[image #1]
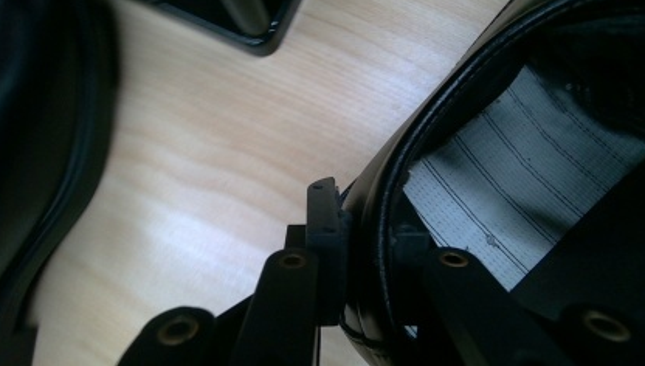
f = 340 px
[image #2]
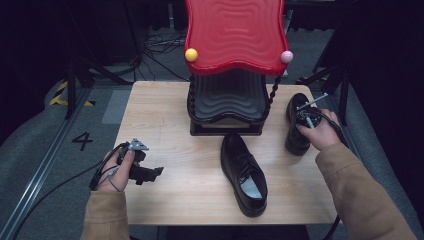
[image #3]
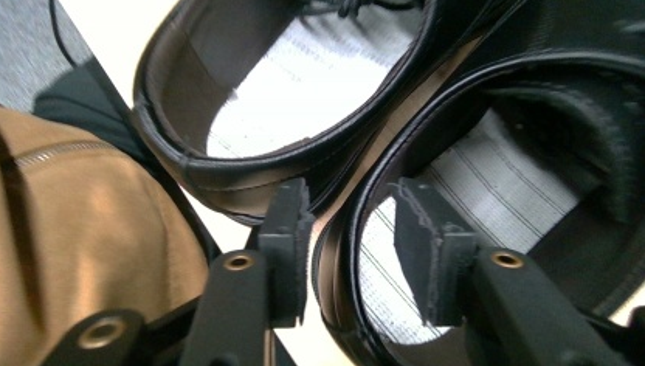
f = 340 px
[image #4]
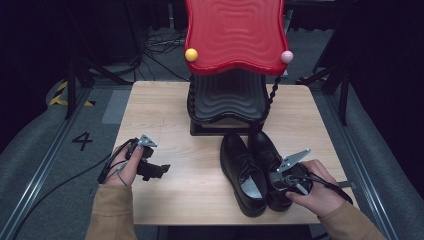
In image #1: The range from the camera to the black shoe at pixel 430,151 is 17.0 cm.
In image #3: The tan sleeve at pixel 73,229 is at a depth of 20.8 cm.
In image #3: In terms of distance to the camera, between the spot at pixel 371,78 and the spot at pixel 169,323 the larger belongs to the spot at pixel 371,78.
